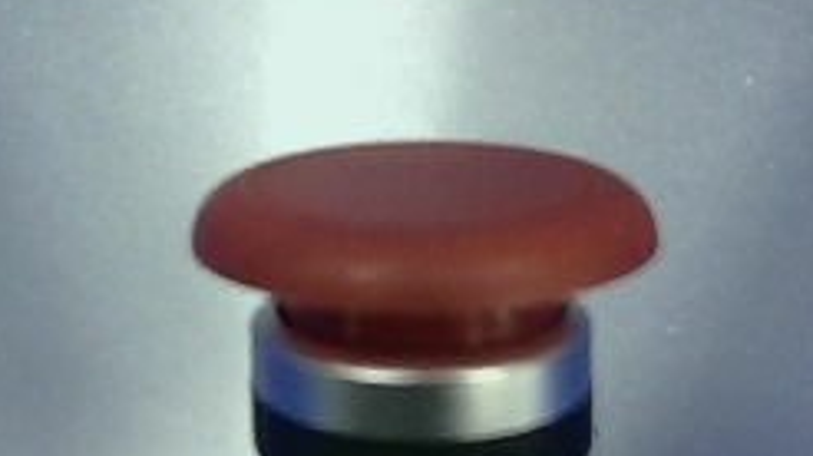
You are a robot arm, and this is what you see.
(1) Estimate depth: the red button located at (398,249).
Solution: ~5.3 inches
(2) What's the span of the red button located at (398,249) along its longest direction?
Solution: ~1.6 inches
